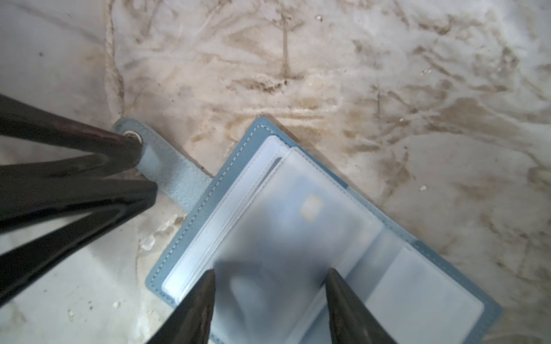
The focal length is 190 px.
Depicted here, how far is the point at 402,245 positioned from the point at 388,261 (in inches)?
0.40

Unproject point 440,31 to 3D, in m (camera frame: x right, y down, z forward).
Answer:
(0.092, -0.070, 0.104)

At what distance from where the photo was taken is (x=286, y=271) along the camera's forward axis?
0.096m

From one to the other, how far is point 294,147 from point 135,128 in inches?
3.41

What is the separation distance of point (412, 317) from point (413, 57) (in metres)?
0.127

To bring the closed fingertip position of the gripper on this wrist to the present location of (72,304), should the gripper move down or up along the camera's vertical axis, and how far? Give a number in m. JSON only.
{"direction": "down", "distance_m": 0.018}

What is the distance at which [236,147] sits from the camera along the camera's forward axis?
0.327 feet

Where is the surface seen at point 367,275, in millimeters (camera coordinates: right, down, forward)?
(48, 49, 96)

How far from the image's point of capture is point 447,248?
0.338 feet

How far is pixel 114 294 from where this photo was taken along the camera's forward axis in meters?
0.104

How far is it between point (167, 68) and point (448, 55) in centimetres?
15.3

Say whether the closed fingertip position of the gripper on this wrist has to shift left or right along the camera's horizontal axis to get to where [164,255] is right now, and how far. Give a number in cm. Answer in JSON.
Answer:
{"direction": "left", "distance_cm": 5.5}

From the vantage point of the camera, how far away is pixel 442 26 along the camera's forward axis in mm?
104

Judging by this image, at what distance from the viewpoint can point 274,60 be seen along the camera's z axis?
0.105 meters

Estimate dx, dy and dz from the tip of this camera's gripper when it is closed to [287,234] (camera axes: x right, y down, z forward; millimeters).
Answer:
(9, -20, 1)

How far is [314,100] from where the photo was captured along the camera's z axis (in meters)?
0.105

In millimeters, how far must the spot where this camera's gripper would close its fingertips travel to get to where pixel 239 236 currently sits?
24

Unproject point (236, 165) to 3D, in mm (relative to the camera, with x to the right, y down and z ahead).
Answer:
(-18, -2, 98)

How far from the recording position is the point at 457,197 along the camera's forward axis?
10.3cm

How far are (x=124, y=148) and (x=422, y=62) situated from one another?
0.158 meters

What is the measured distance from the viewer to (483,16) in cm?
10.4

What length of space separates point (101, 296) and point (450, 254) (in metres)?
0.190
